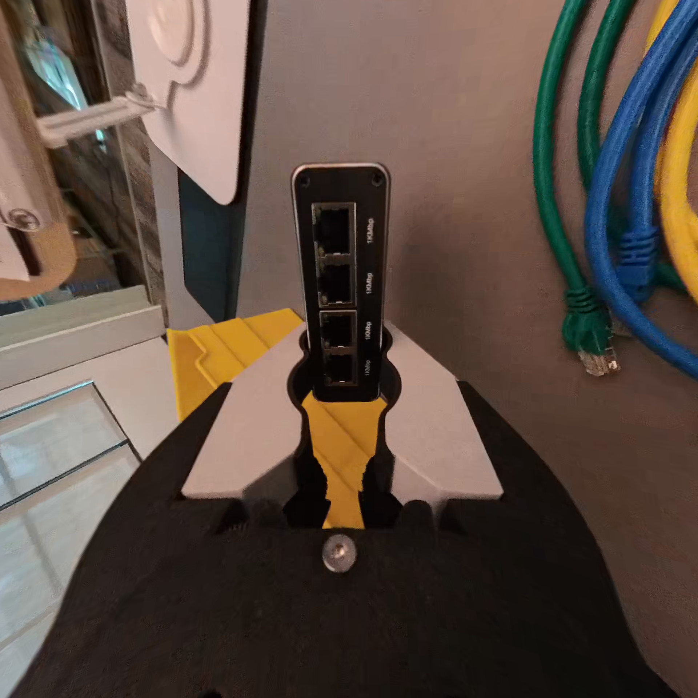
- Given the spot at (33, 655) and the spot at (298, 284), return the one farther from the camera.
- The spot at (33, 655) is further.
- Camera-to-spot at (15, 512) range? In inches, please.
- It's about 80.0 inches away.
- i need the depth for the spot at (92, 249)
In inches, please.
- About 112.1 inches.
- Estimate depth: the spot at (18, 85). In inches, please.
- Maybe 5.5 inches.
- How far from the camera would you say the spot at (500, 81) is? In inches, please.
- The camera is 4.7 inches from the spot at (500, 81).
